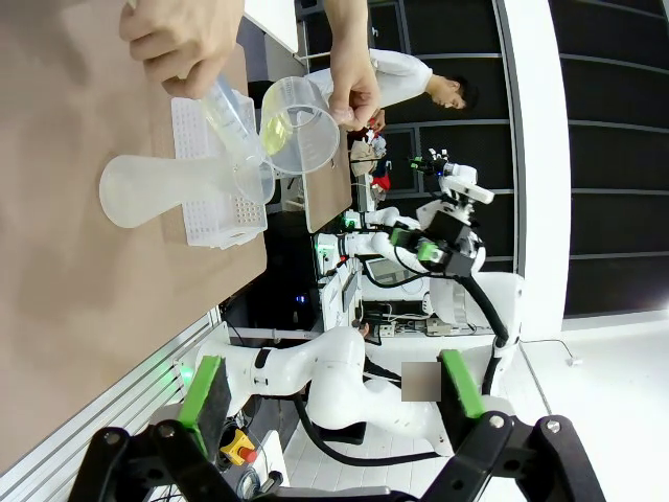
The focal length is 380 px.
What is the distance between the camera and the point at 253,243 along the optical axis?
0.914 metres

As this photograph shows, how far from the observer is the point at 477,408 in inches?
4.27

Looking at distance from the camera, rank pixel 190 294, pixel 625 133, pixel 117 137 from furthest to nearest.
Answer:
pixel 625 133 > pixel 190 294 > pixel 117 137

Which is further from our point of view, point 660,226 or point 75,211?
point 660,226

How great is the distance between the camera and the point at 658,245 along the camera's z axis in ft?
13.189

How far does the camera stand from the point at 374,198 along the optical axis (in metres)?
4.238

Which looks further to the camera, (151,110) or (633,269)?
(633,269)

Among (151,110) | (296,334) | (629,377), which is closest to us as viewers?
(151,110)

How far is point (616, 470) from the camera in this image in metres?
2.102

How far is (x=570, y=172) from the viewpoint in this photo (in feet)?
13.454

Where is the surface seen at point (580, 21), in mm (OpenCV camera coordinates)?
(3366, -3207, 3606)

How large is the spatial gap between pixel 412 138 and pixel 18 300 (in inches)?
194.16

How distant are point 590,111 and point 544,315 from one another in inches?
111.11

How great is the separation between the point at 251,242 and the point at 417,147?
4.317m

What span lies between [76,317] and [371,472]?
9.780 ft

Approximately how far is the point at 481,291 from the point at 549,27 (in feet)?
16.718

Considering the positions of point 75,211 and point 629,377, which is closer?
point 75,211

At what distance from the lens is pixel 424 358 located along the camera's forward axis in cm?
435.8

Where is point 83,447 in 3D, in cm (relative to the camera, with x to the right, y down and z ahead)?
(-42.7, 32.4, 48.9)

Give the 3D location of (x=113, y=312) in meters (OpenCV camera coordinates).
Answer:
(-0.301, 0.075, 0.457)

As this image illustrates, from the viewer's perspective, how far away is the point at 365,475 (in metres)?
2.733

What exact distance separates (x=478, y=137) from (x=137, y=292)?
4889 mm

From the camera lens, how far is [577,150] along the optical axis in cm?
406.5
